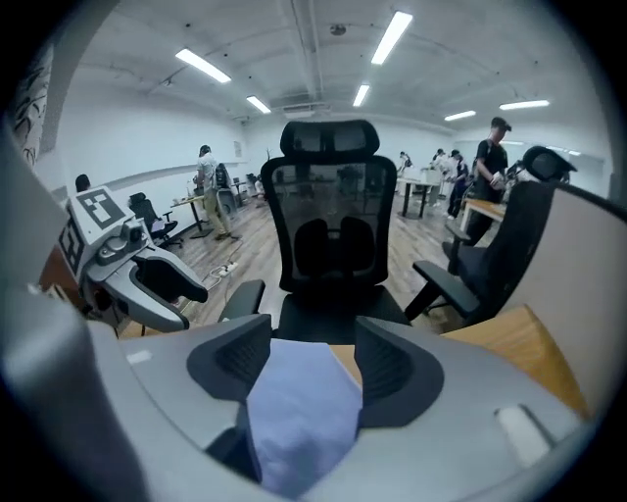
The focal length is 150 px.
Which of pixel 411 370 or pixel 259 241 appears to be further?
pixel 259 241

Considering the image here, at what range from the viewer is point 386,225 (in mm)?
571

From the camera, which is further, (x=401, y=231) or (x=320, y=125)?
(x=401, y=231)

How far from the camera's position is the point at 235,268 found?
1.67 metres

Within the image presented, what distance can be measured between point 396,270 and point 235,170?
18.319ft

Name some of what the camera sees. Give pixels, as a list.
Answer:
- blue cloth (299, 413)

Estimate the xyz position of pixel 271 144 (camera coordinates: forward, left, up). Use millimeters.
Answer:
(4615, 1456, 3608)

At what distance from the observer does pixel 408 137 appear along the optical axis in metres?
3.67

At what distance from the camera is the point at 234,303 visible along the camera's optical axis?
0.33m

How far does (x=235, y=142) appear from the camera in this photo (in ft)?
14.23

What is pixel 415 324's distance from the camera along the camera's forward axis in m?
0.87

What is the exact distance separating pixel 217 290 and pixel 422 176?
12.009 ft

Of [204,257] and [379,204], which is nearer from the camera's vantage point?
[379,204]

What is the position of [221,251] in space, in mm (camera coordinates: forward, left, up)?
(2047, 1375, -89)

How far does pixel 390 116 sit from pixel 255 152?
15.888 ft

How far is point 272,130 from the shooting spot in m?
4.42

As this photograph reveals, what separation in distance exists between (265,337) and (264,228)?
280.0cm

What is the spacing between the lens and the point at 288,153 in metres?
0.50
